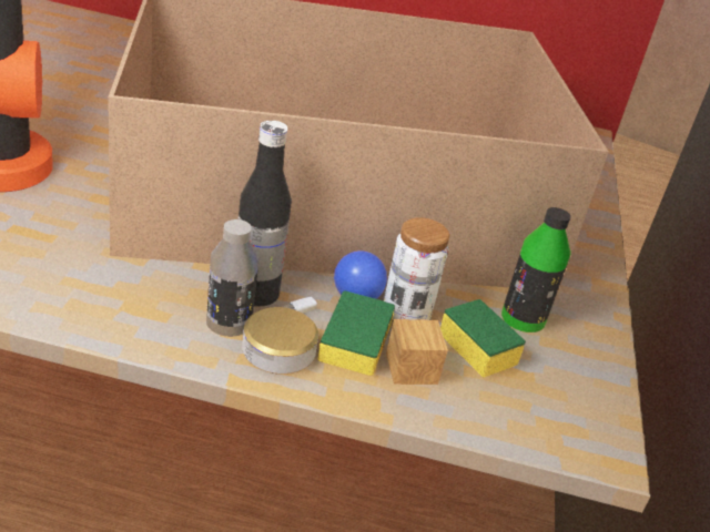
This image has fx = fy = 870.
Looking through the camera, the sponge at (x=356, y=333) is about 1008 mm away.
From the lens, the cube at (x=416, y=351) is about 971 mm away.
The estimated depth of pixel (x=568, y=374) from the camera is 1058 mm.
The photo places the can at (x=280, y=340) at a depth of 974 mm.
Between pixel (x=558, y=16) and the plug at (x=303, y=305), the one that lies farther from the camera is pixel (x=558, y=16).
The 3D distance between the cube at (x=416, y=351) and the can at (x=280, y=340) comes to 153 mm.
The camera is separated from pixel (x=433, y=177) by 1077 mm.
